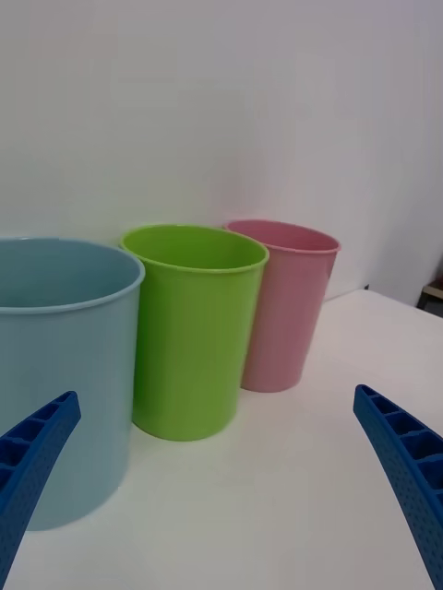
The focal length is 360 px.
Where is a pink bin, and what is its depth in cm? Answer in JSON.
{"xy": [281, 304], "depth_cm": 47.5}
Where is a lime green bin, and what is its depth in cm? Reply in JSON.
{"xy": [194, 333], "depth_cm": 36.6}
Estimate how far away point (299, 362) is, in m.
0.545
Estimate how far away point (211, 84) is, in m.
0.440
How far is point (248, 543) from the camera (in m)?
0.329
